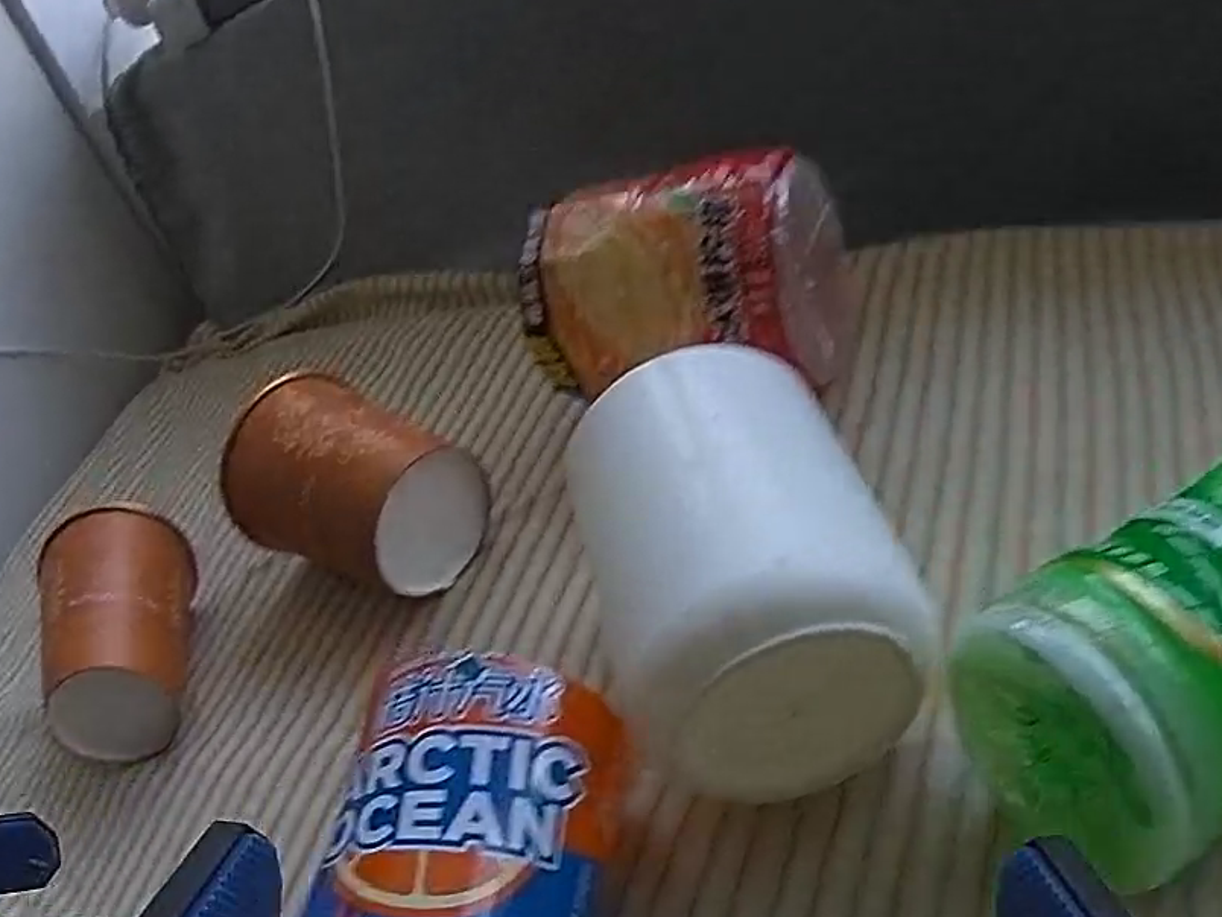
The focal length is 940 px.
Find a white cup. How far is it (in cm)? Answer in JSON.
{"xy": [763, 604], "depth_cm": 17.2}
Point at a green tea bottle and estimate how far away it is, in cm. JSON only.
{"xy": [1136, 686], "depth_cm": 13.4}
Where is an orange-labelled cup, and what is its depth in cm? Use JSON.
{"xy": [113, 571], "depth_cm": 30.5}
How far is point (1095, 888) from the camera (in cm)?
9.1
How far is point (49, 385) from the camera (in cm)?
52.8
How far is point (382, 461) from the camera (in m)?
0.283
